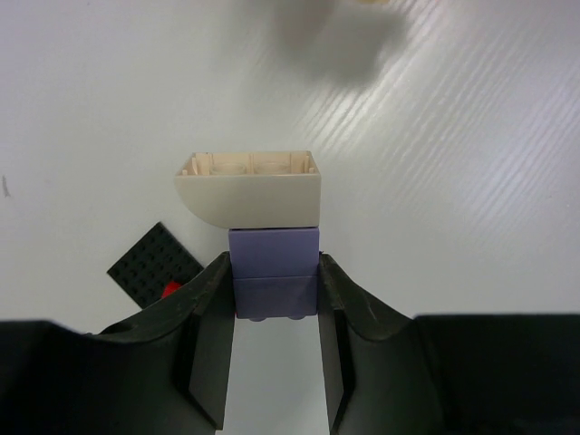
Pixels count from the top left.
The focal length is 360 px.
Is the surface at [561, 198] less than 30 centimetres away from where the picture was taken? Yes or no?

yes

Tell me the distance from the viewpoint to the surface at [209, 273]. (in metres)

0.118 metres.

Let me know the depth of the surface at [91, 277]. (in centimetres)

Estimated at 22.3 centimetres.

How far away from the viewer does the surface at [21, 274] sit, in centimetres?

The surface at [21, 274] sits about 22.5 centimetres away.

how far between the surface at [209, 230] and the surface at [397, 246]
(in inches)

Roughly 4.4 inches.

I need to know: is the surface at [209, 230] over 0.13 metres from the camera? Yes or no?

yes

